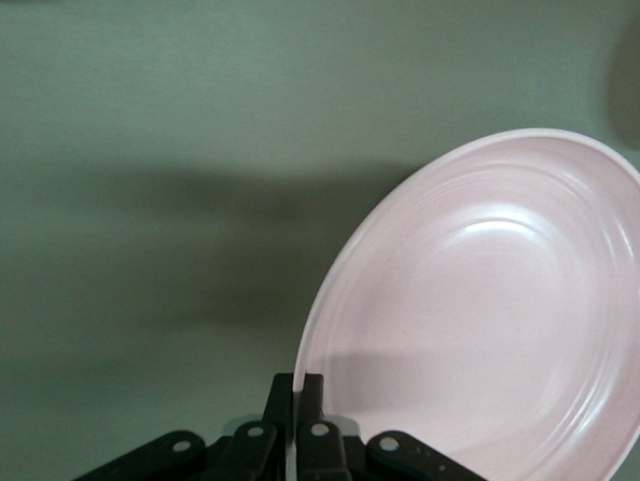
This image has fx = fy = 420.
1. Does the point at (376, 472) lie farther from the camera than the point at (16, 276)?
No
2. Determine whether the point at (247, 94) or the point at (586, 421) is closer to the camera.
The point at (586, 421)
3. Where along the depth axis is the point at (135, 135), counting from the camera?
281 mm
